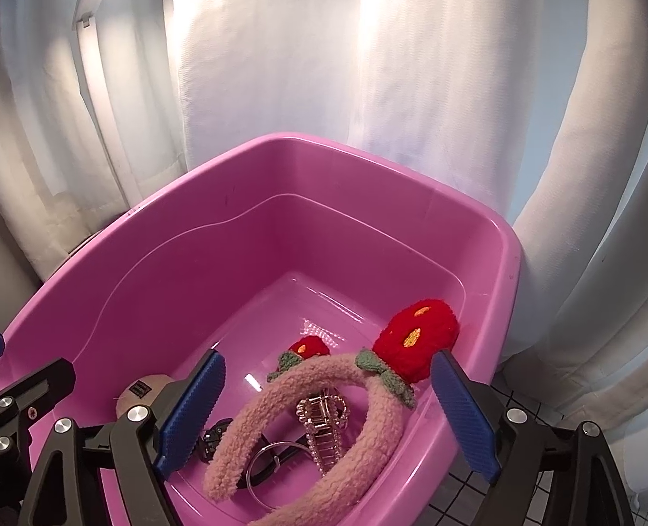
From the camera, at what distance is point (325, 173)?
26.6 centimetres

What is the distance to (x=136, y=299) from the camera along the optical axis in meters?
0.21

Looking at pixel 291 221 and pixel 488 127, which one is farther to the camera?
pixel 291 221

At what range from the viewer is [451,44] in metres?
0.13

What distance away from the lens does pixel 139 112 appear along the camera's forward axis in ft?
1.21

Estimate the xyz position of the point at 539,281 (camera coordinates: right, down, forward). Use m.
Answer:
(0.158, 0.011, 0.172)

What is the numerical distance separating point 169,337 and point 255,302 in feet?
0.39

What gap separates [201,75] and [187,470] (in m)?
0.39

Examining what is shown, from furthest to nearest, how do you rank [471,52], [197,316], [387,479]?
1. [197,316]
2. [471,52]
3. [387,479]

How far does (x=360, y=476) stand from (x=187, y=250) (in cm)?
22.3

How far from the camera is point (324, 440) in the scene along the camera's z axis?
22.3 cm

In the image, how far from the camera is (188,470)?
0.21m

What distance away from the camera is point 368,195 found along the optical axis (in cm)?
25.1

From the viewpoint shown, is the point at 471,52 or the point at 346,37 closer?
the point at 471,52

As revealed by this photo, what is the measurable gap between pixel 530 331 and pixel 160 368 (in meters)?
0.37

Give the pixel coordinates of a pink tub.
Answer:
(493,261)

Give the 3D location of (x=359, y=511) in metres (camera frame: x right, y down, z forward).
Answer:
(0.016, 0.116, 0.100)

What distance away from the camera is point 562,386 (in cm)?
21.9

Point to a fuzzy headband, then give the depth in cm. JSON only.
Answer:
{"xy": [368, 430], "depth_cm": 13.4}
